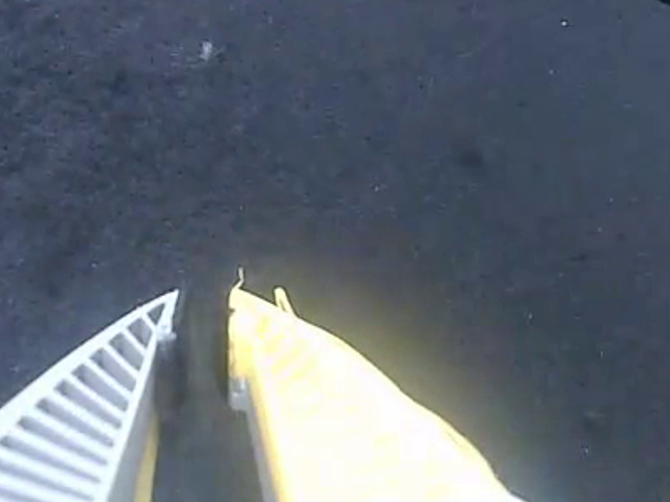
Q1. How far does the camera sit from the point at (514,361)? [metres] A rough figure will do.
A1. 0.23m, roughly.

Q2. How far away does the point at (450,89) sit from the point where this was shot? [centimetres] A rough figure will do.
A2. I'd say 28cm.

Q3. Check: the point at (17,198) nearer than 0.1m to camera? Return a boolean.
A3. False

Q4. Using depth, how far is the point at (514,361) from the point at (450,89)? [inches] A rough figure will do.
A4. Somewhere around 4in.

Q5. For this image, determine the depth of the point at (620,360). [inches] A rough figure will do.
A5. 9in.

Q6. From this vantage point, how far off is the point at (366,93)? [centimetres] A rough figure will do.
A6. Roughly 26cm.

